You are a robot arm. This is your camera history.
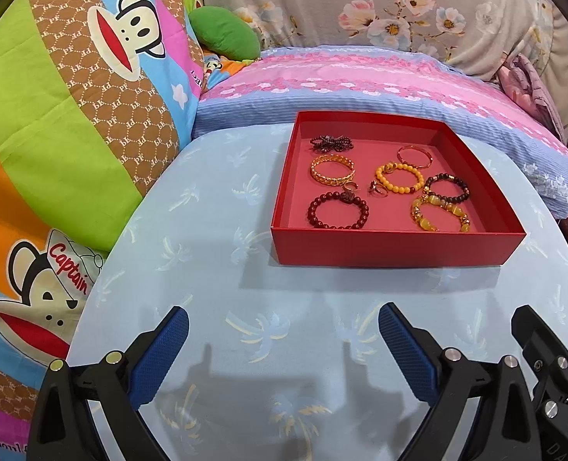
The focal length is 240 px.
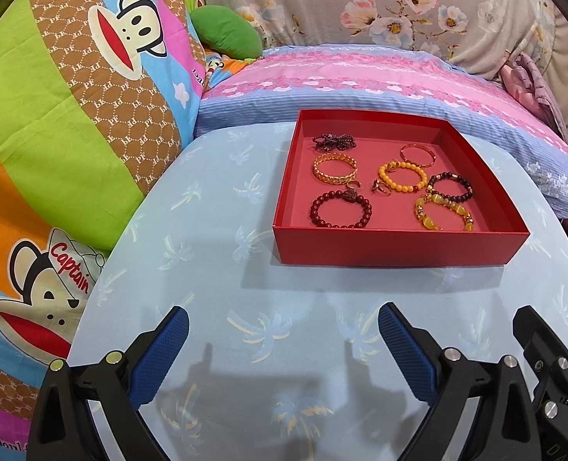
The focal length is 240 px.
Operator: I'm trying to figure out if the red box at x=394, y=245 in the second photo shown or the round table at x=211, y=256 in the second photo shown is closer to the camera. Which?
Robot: The red box
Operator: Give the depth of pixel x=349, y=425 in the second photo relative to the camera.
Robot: 11.6 centimeters
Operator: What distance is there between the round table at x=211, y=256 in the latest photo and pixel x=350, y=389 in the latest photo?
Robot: 17.1 centimeters
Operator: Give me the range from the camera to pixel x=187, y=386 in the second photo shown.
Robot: 14.4 centimeters
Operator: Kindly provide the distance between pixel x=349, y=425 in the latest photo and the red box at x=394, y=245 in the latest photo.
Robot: 13.7 centimeters
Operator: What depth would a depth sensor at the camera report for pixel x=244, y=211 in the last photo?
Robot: 26.2 centimeters
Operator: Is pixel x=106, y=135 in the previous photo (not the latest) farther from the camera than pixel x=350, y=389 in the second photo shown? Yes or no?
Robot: Yes
